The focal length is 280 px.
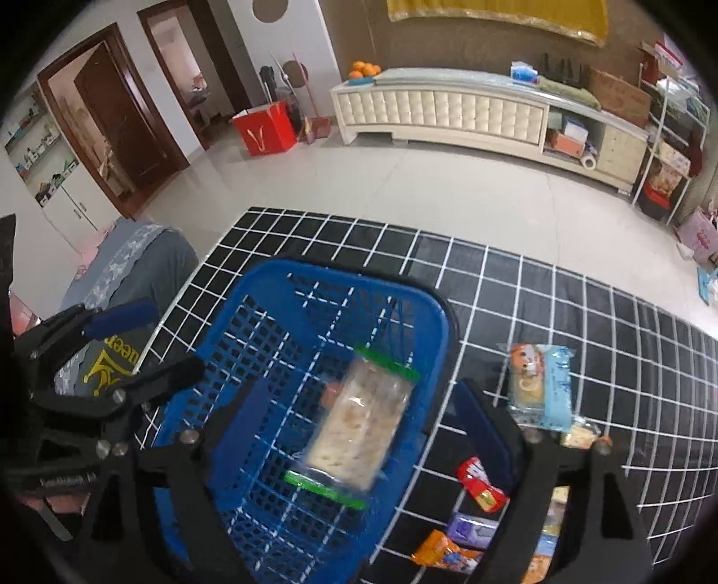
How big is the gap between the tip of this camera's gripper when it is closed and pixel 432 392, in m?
0.044

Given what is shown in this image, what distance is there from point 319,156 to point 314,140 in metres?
0.282

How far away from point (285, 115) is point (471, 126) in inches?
47.40

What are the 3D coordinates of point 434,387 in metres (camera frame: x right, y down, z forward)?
(0.042, 0.047, 0.146)

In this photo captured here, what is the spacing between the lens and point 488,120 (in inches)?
40.44

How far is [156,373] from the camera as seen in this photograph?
9.5cm

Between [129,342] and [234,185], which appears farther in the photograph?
[234,185]

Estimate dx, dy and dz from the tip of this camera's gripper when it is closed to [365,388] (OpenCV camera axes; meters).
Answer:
(0.003, 0.037, 0.106)

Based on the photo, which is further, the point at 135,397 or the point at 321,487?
the point at 321,487

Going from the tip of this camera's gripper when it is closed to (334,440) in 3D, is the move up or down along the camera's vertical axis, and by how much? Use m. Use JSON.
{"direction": "down", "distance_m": 0.077}

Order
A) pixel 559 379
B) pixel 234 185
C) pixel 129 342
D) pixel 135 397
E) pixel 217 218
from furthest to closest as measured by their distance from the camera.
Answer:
pixel 234 185
pixel 217 218
pixel 129 342
pixel 559 379
pixel 135 397

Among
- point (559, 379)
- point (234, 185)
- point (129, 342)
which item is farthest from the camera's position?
point (234, 185)

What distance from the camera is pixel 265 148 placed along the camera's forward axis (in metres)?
1.650

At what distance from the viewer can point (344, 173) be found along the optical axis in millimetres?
1317

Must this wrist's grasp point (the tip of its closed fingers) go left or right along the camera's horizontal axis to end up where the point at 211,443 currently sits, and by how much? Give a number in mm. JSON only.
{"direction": "left", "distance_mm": 46}

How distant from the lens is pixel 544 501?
4.2 cm

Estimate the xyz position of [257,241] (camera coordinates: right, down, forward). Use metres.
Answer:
(-0.181, -0.112, 0.454)

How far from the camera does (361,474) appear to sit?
19.9 centimetres

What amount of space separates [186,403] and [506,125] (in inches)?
60.30

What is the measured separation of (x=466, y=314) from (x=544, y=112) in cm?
128.6

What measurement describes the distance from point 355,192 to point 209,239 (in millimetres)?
813

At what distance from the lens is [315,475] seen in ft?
0.646

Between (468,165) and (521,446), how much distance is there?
1.406 m

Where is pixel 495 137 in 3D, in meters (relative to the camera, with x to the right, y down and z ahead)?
(0.684, -0.846, 1.081)

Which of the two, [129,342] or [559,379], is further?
[129,342]

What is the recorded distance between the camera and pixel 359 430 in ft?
0.714

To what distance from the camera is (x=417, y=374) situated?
0.242 m
